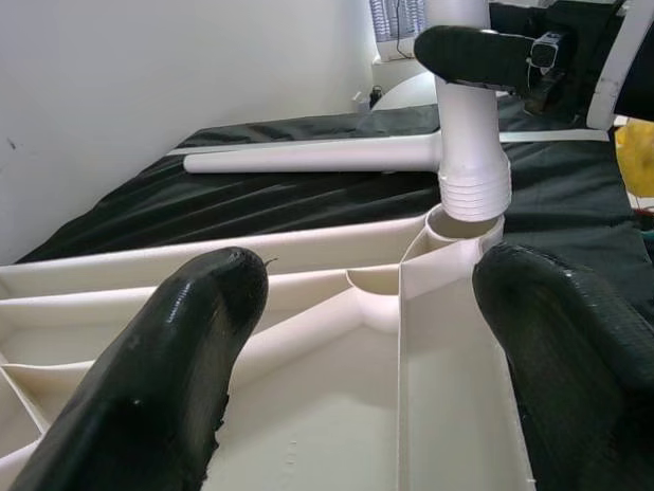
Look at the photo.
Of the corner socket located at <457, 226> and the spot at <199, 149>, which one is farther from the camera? spot at <199, 149>
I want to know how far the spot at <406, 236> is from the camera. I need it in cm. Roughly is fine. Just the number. 33
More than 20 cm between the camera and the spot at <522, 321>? No
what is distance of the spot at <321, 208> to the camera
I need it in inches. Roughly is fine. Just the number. 19
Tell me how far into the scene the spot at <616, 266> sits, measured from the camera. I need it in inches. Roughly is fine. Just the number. 12
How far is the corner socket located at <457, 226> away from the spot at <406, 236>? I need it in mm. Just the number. 39
